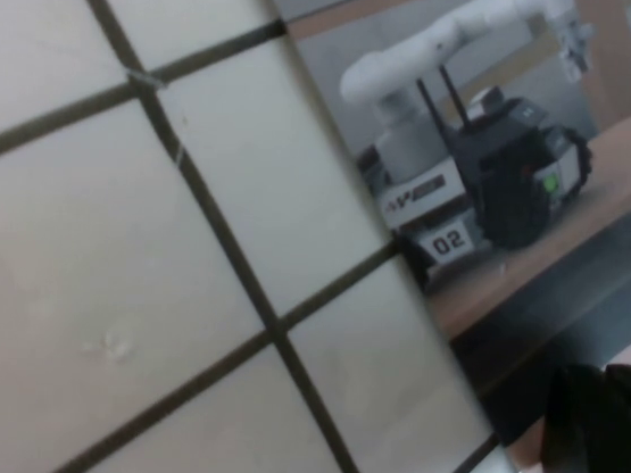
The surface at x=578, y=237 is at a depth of 4.9 inches.
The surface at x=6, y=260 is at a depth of 3.7 inches.
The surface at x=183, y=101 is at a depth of 4.2 inches.
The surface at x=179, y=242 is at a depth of 4.2 inches.
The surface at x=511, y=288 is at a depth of 4.8 inches.
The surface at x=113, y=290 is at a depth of 4.0 inches.
